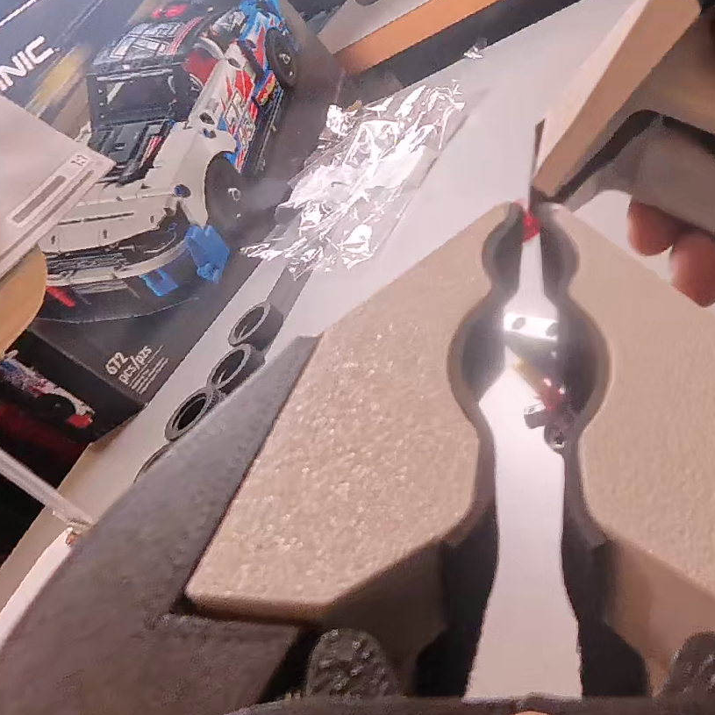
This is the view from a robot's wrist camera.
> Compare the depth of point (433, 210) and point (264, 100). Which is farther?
point (264, 100)
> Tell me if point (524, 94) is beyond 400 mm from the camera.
yes
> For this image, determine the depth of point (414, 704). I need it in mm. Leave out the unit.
57
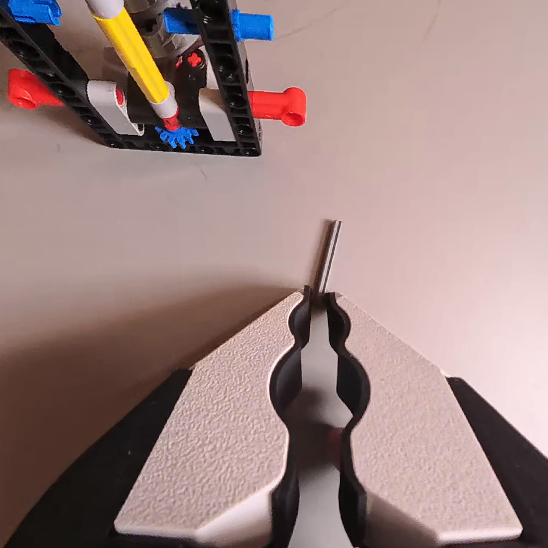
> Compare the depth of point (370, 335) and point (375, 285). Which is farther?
point (375, 285)
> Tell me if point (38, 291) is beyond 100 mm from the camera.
yes
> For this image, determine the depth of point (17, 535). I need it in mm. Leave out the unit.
63
